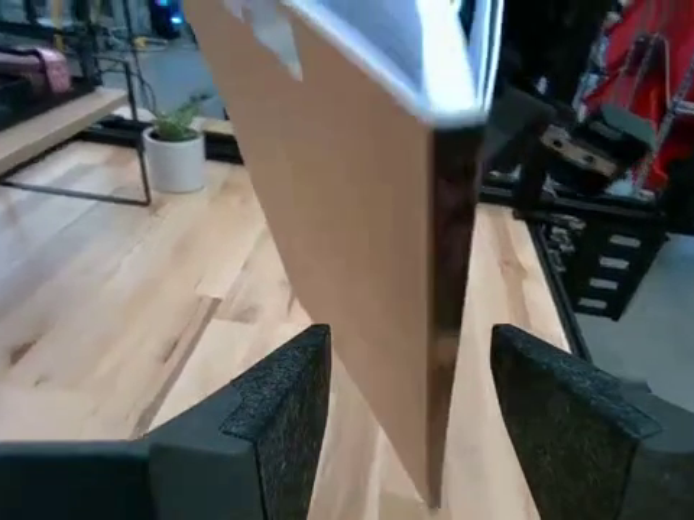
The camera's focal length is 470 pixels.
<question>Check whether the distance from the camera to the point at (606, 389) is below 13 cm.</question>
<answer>yes</answer>
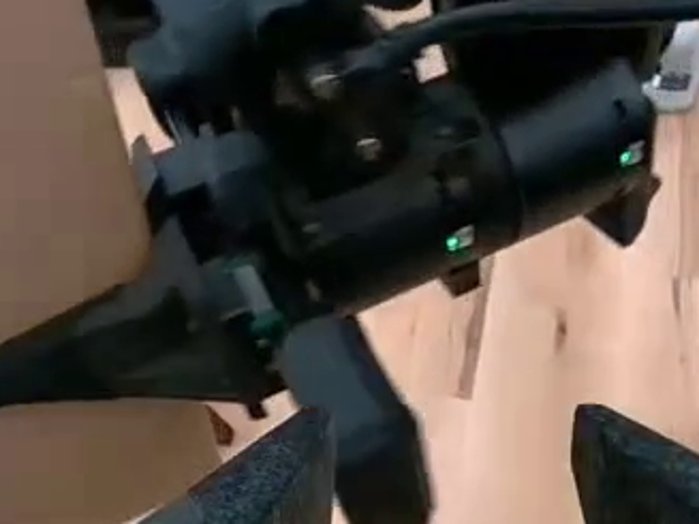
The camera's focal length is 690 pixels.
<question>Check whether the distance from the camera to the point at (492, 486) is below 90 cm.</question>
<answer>yes</answer>
